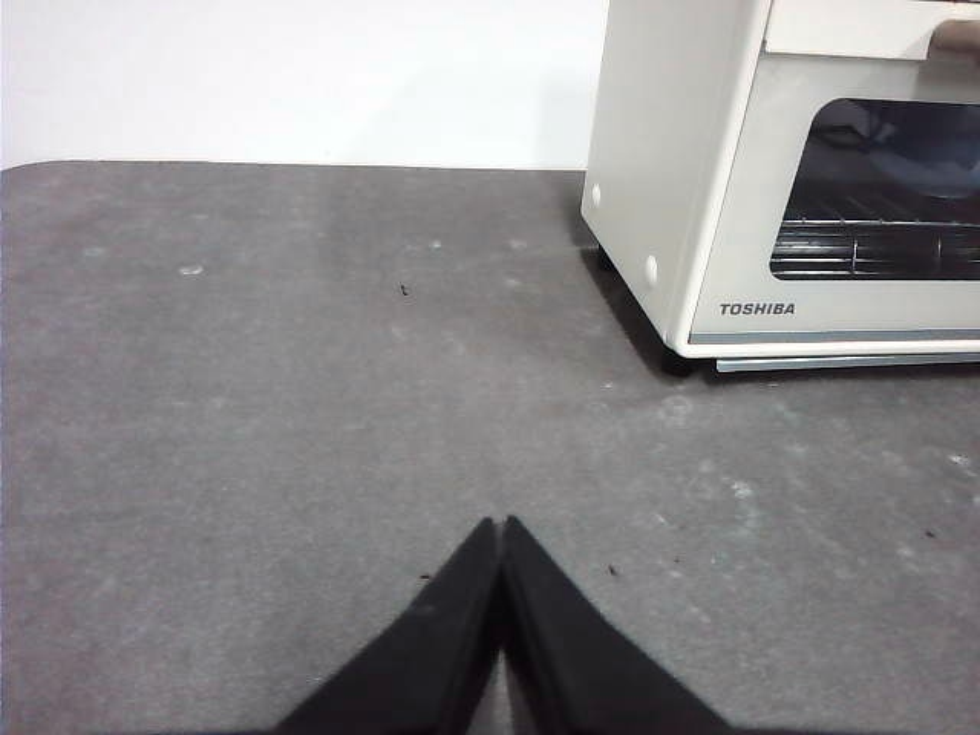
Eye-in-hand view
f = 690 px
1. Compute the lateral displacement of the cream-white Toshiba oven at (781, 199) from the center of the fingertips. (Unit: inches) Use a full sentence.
Measured left/right from the fingertips, the cream-white Toshiba oven at (781, 199) sits 5 in right.
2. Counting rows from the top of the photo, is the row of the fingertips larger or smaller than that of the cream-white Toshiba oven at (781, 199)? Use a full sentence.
The row number is larger for the fingertips.
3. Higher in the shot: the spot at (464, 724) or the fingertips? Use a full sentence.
The fingertips are higher in the shot.
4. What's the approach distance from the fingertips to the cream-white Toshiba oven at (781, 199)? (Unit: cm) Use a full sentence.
To be level with the cream-white Toshiba oven at (781, 199), the gripper must still advance 23 cm.
